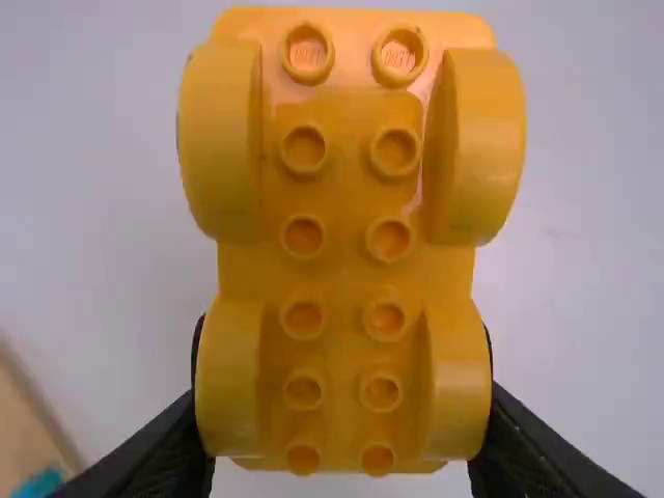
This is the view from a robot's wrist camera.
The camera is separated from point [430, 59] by 7.4 centimeters.
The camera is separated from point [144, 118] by 27.7 centimeters.
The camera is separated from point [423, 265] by 8.0 centimeters.
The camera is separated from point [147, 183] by 27.5 centimeters.
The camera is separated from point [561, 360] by 25.8 centimeters.
